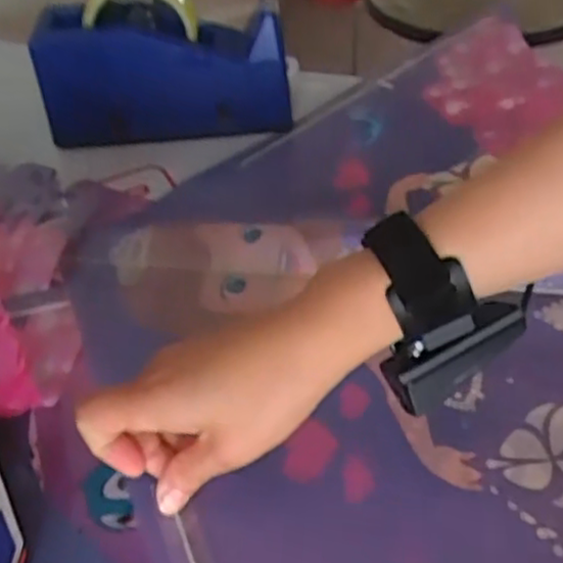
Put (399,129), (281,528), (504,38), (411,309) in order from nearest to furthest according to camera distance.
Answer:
(411,309) < (281,528) < (399,129) < (504,38)

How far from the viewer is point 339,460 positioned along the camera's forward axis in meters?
0.384

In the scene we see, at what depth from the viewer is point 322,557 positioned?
0.348m

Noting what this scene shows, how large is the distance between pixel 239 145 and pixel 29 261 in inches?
8.64

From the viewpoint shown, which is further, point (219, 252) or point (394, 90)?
point (394, 90)

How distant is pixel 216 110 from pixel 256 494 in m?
0.353

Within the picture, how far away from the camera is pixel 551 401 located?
40.8cm

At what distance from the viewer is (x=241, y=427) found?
33.4cm

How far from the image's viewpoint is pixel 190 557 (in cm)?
35.1

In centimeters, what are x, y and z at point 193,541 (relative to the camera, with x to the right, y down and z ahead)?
(-4.3, 12.7, 35.6)

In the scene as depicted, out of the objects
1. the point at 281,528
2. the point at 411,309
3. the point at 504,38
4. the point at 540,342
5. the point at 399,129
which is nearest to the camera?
the point at 411,309

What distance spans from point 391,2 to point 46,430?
75.5 centimetres

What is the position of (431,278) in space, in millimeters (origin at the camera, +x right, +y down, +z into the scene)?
(64, -1, 316)

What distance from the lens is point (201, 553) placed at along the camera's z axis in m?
0.351

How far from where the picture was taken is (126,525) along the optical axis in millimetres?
369

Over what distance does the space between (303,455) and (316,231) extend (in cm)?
17.6

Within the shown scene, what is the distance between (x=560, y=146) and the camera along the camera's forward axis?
1.001 feet

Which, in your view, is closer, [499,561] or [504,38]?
[499,561]

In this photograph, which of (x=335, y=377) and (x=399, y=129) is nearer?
(x=335, y=377)

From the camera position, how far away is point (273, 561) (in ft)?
1.139

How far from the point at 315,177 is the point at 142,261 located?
155 millimetres

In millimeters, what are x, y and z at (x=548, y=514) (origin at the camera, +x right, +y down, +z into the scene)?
(129, 113, 357)

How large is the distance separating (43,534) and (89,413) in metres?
0.077
